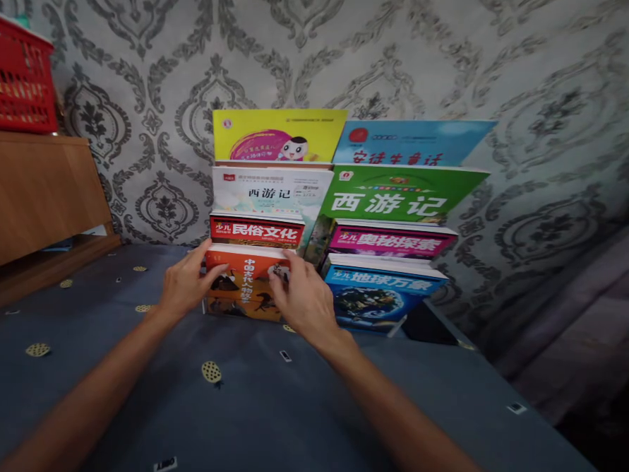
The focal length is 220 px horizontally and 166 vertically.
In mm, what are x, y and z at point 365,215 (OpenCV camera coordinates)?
(71, -40, 397)

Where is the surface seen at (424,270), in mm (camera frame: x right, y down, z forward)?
(144, 66, 395)

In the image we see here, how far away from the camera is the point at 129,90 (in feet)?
1.44

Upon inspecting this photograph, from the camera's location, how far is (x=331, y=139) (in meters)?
0.35

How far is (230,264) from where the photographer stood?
34.4 centimetres

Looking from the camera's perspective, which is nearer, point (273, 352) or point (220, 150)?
point (220, 150)

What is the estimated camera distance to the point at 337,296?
408mm

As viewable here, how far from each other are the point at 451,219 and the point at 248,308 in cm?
66.3

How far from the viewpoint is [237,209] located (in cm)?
34.8

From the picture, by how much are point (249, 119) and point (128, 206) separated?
1.912 feet

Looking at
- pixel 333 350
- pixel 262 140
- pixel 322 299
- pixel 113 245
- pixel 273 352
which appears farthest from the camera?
pixel 113 245

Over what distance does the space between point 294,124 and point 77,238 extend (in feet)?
2.46

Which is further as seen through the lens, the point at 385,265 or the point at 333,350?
the point at 385,265

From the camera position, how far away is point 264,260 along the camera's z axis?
1.134 feet

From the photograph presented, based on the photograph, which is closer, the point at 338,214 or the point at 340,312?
the point at 338,214

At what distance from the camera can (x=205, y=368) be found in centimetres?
30.3

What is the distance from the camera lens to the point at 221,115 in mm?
299

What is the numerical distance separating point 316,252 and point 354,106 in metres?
0.45

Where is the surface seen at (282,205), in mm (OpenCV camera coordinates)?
(-50, -63, 357)

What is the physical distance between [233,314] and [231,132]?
0.43 metres

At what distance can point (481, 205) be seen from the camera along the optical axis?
2.593 feet

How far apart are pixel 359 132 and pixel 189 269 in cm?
34.0

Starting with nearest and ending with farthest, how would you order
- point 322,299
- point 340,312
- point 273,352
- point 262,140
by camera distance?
point 322,299 < point 262,140 < point 273,352 < point 340,312
